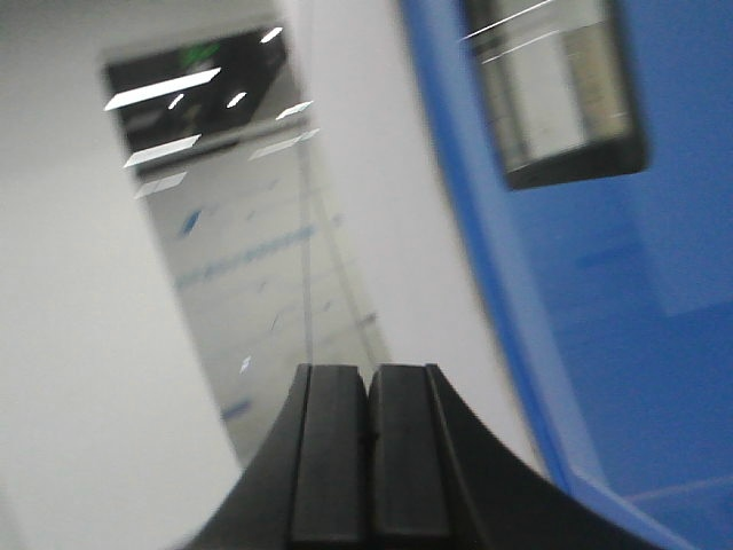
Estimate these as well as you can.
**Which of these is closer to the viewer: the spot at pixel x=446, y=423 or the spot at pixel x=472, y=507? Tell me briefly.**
Closer: the spot at pixel x=472, y=507

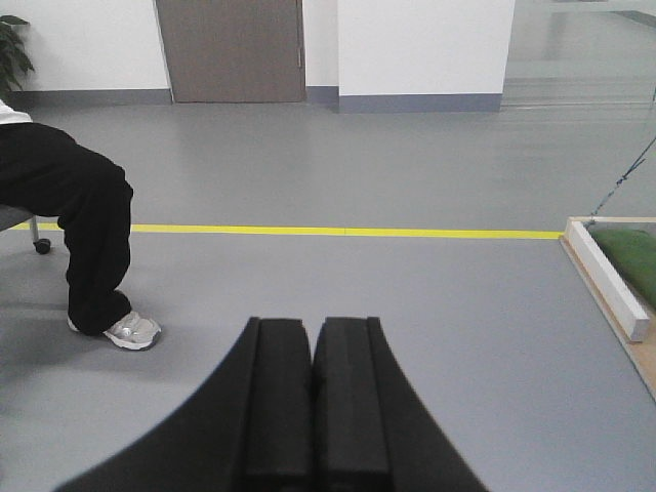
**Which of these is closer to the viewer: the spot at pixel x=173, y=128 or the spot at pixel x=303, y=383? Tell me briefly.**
Closer: the spot at pixel x=303, y=383

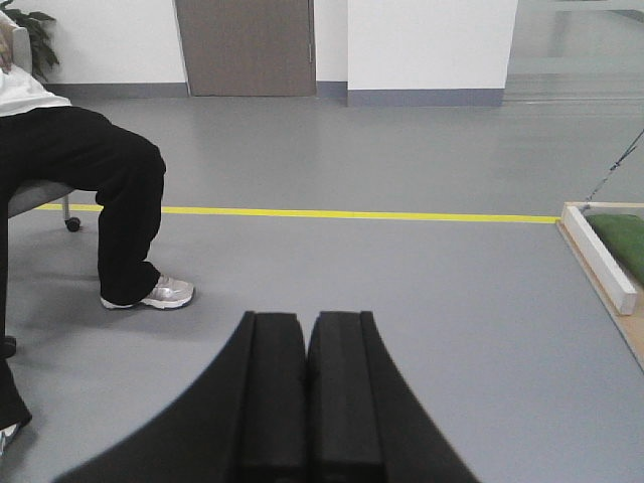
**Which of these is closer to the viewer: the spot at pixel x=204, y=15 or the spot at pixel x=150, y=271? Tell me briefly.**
Closer: the spot at pixel x=150, y=271

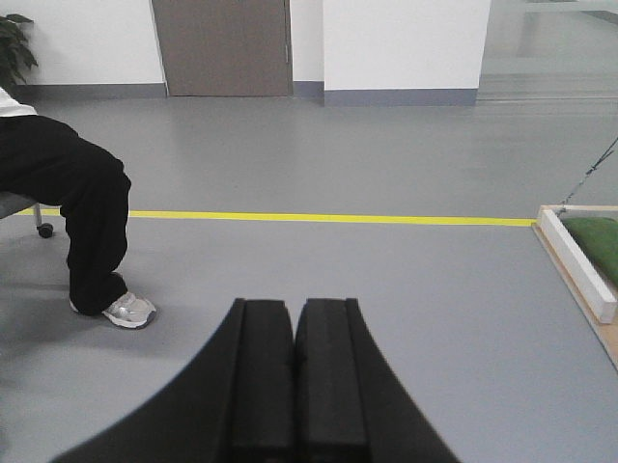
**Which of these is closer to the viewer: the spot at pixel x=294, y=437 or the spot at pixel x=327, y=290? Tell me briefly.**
Closer: the spot at pixel x=294, y=437

